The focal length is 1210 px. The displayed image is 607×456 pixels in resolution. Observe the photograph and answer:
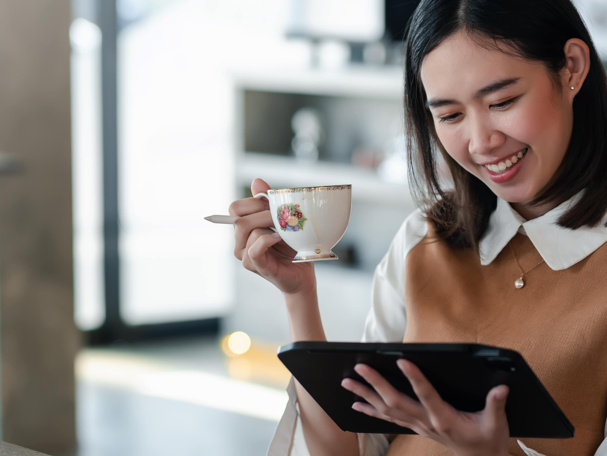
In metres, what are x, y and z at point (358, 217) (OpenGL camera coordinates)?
(0.24, 0.05, -5.28)

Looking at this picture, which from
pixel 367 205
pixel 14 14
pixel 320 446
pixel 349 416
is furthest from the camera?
pixel 367 205

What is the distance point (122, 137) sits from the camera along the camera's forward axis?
217 inches

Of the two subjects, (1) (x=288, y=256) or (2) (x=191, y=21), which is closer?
(1) (x=288, y=256)

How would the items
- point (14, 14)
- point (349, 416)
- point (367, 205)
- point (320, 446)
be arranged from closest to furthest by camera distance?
point (349, 416), point (320, 446), point (14, 14), point (367, 205)

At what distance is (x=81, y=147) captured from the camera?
543 cm

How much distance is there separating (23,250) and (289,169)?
1.60 meters

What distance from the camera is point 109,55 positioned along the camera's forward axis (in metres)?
5.40

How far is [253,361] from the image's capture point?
5.27m

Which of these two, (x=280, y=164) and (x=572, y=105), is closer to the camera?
(x=572, y=105)

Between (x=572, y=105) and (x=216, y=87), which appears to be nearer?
(x=572, y=105)

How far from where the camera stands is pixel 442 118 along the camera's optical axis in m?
1.52

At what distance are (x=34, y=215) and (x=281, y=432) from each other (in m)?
2.45

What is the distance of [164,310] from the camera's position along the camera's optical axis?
5731mm

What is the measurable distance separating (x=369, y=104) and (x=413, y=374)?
4.16m

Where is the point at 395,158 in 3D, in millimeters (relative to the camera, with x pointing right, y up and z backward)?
(375, 286, -4941)

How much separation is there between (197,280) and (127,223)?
1.54 feet

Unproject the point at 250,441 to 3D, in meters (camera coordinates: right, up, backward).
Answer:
(-0.18, -0.72, -4.15)

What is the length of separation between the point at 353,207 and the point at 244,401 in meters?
1.00

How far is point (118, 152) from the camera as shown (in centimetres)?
549

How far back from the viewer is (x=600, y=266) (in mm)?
1500

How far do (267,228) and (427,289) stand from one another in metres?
0.25

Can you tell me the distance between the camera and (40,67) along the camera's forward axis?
3.91 m
